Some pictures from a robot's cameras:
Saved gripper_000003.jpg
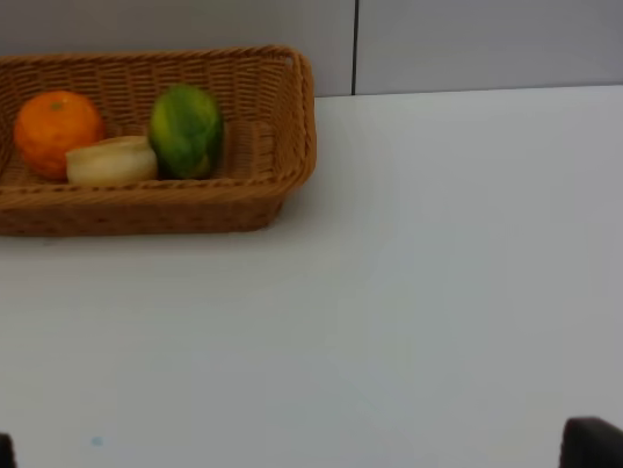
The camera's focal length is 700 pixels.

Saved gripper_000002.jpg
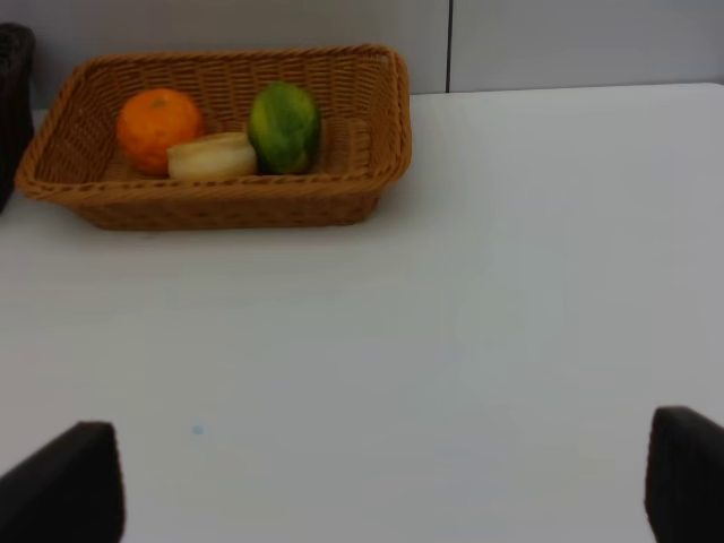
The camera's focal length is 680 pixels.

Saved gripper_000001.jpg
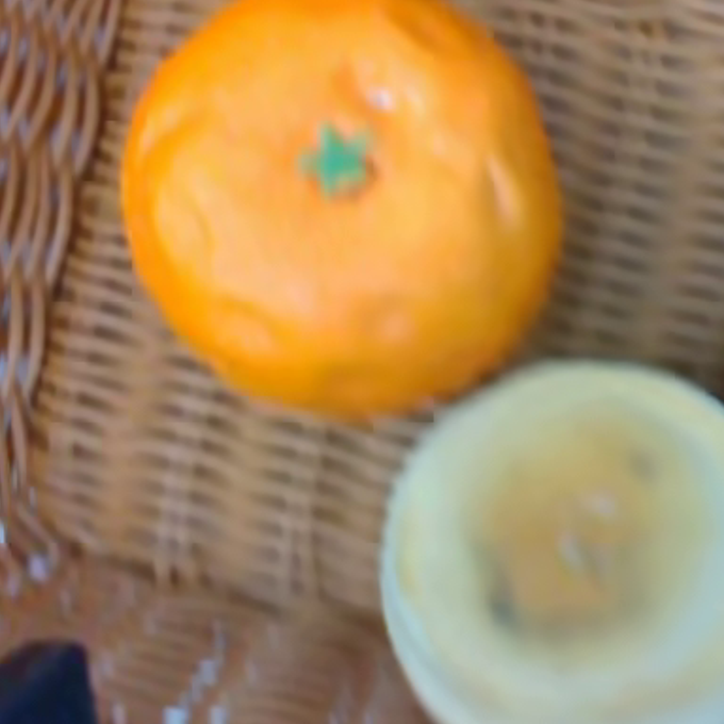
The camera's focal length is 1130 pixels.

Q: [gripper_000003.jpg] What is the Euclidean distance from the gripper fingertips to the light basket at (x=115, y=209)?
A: 0.431 m
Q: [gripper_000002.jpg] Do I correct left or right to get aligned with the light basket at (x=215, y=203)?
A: left
